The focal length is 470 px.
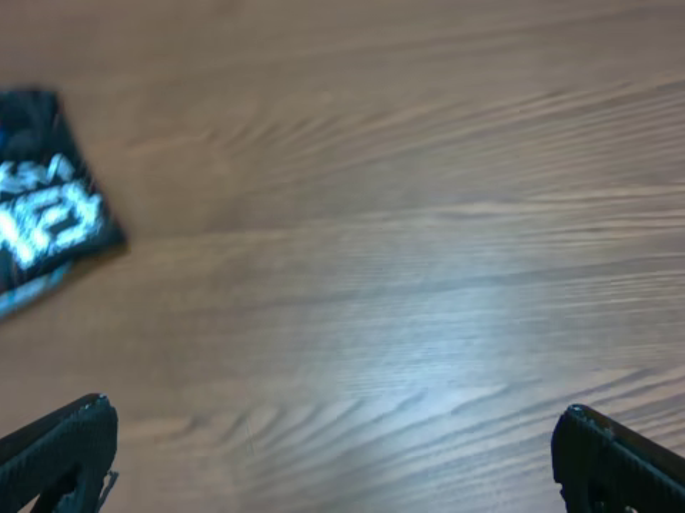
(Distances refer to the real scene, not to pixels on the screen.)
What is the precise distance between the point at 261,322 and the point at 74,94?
0.347 meters

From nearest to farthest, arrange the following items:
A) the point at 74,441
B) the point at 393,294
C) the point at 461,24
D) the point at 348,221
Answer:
1. the point at 74,441
2. the point at 393,294
3. the point at 348,221
4. the point at 461,24

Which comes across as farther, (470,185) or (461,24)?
(461,24)

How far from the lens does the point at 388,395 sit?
0.367 meters

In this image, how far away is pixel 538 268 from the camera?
0.401m

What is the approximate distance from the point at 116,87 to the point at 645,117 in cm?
55.4

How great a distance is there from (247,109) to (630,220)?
384 mm

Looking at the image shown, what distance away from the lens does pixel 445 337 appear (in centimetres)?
38.3

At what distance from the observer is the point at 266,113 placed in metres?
0.483

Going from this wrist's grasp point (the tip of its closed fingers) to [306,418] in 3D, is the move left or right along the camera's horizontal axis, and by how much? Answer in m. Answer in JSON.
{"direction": "left", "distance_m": 0.027}

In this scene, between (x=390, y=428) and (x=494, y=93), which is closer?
(x=390, y=428)

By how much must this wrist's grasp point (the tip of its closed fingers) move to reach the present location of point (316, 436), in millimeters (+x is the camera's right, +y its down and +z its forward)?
(-19, 106, 263)

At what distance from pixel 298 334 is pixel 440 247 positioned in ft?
0.478

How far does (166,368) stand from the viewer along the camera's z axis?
15.12 inches

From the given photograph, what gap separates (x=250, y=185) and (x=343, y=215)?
97 mm

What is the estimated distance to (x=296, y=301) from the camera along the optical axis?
401 mm

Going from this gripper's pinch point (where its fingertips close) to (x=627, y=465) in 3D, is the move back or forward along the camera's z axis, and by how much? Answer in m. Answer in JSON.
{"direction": "back", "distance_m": 0.023}

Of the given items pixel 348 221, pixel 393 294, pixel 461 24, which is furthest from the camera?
pixel 461 24

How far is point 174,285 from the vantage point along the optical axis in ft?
1.355

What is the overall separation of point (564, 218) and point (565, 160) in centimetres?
6.4

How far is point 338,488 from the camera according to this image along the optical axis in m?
0.343

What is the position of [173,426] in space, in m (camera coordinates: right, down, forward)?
(-0.135, 0.136, 0.366)

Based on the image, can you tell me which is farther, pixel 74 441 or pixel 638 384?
pixel 638 384

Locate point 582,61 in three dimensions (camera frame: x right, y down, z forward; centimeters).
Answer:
(25.3, -20.5, 48.7)

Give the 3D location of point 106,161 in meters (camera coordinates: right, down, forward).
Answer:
(-0.242, -0.097, 0.470)

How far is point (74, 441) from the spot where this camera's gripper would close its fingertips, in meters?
0.048

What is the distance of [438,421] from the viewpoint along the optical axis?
35.8 cm
